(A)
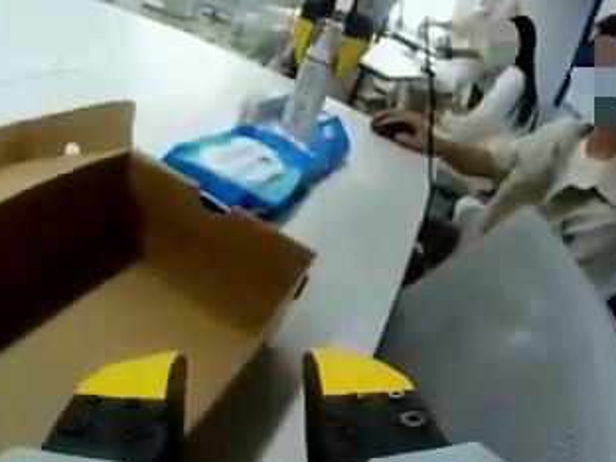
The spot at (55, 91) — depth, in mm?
approx. 472 mm
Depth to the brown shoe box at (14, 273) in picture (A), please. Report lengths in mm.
approx. 208 mm
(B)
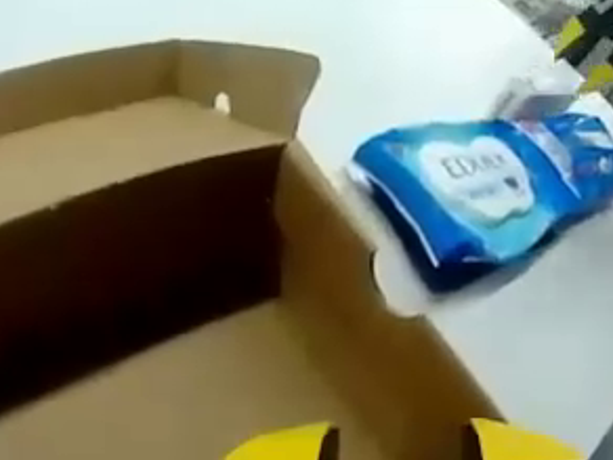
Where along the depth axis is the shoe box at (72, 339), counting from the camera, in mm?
approx. 188 mm
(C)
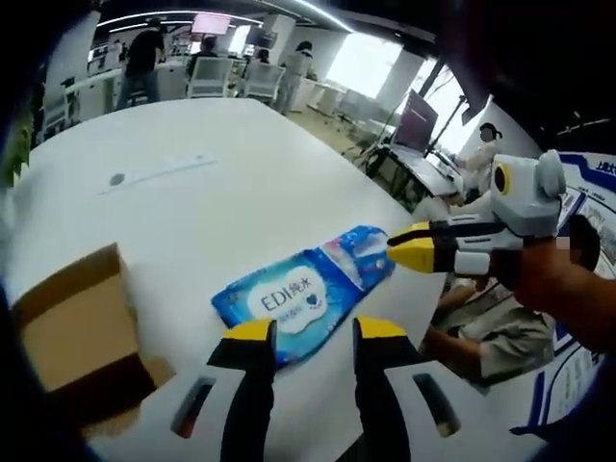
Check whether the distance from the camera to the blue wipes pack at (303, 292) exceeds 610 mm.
no
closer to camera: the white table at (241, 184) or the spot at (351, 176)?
the white table at (241, 184)
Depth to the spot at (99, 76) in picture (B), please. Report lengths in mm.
approx. 259 mm
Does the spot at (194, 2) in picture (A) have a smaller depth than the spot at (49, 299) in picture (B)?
no
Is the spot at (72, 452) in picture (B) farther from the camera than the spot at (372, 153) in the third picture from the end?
no
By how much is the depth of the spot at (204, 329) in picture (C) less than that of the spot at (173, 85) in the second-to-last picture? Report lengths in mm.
95 mm
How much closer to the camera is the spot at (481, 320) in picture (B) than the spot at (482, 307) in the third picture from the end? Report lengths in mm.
41 mm
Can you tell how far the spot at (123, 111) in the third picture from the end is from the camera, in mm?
approx. 280 mm
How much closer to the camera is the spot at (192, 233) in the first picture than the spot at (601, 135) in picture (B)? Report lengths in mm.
74 mm
